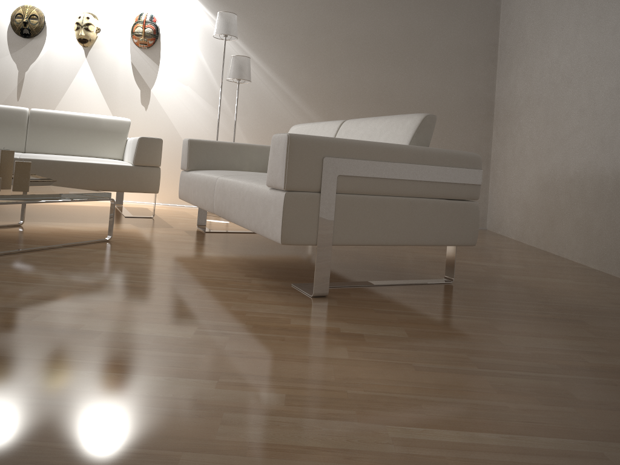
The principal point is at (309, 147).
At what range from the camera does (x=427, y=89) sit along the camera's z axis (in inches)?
194

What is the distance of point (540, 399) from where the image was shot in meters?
1.15

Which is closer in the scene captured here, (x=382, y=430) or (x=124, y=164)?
(x=382, y=430)

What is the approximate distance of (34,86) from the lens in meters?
4.90

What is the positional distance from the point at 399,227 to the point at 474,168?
0.43 m

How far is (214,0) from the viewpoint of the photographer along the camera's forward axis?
493 cm

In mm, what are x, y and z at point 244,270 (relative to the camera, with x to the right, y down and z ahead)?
(-281, 525, 2269)

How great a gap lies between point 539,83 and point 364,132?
6.57ft

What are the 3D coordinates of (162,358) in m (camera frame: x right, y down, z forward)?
(-0.34, 0.49, 1.23)

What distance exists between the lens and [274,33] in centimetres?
493

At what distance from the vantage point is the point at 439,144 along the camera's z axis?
193 inches

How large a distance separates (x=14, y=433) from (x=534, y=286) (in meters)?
2.14

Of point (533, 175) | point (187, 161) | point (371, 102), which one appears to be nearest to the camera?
point (187, 161)

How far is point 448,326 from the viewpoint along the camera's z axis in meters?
1.67

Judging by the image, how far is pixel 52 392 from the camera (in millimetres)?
1016

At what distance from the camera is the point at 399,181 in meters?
2.04

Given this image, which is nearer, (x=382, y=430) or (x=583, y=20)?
(x=382, y=430)

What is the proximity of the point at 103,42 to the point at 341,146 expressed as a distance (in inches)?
147

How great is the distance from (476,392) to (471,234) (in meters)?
1.08

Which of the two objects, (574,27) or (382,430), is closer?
(382,430)

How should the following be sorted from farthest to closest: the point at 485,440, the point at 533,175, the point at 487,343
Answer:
the point at 533,175 → the point at 487,343 → the point at 485,440

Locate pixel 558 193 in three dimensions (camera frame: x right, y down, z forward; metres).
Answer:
(1.66, 0.31, 3.55)

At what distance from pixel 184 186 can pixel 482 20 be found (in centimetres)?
324
